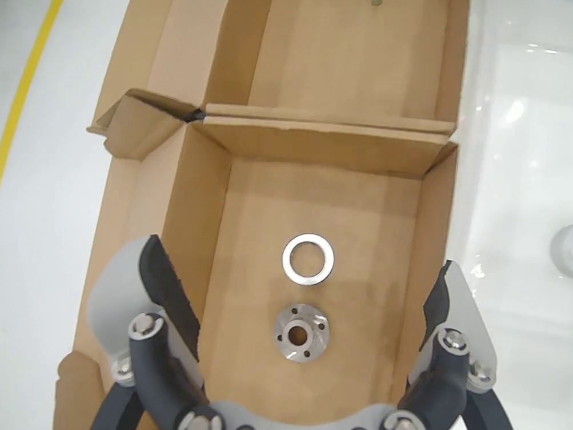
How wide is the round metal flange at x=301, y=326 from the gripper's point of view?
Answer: ~2.2 inches
